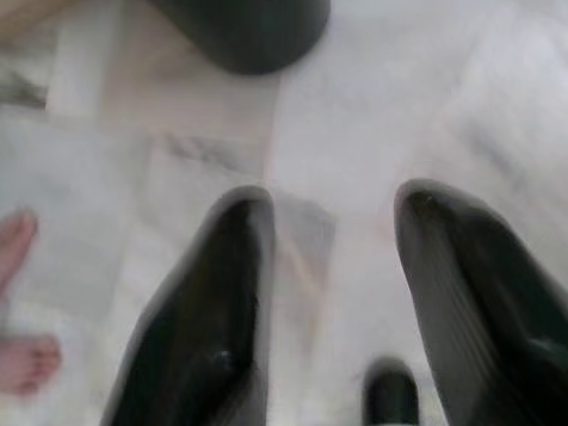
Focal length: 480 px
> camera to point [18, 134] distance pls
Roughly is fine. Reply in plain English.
Point [18, 134] is at a depth of 91 cm.
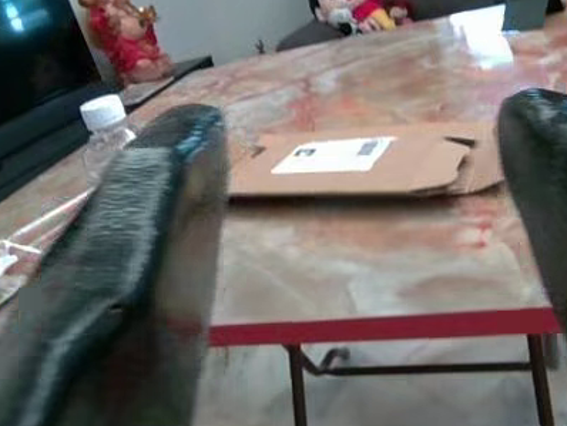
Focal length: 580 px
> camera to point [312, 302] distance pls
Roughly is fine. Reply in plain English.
Point [312, 302] is at a depth of 37 cm.
